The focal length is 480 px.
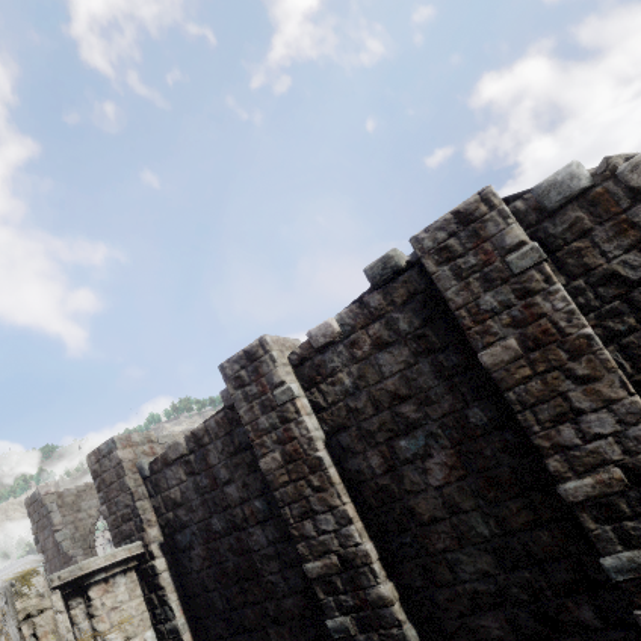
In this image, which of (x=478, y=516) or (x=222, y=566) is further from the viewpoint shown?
(x=222, y=566)

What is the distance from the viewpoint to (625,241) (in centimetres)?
693

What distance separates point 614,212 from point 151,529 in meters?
10.2

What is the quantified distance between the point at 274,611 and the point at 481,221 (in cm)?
774

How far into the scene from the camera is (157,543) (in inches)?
396

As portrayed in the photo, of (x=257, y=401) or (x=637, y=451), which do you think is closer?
(x=637, y=451)

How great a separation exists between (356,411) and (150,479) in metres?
5.56

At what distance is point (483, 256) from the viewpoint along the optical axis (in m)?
7.31

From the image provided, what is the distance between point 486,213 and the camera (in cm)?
736

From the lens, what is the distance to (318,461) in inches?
320

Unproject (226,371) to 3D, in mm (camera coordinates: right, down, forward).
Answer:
(-1878, 1024, 9270)

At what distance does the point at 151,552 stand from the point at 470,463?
281 inches

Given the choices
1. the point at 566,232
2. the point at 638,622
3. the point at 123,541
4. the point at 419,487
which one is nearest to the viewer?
the point at 638,622

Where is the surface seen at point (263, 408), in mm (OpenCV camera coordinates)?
(-1076, 1670, 8771)

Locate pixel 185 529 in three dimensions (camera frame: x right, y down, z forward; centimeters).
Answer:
(-300, 466, 996)

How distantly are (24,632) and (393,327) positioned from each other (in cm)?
643

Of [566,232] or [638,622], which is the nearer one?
[638,622]

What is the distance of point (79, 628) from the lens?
8.33 meters

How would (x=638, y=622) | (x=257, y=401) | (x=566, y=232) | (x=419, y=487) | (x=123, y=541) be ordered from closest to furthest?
(x=638, y=622), (x=566, y=232), (x=419, y=487), (x=257, y=401), (x=123, y=541)

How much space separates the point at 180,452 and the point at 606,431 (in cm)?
781

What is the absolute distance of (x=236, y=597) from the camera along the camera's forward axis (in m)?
9.13

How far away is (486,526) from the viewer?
7.20 meters

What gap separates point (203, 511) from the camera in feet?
32.0
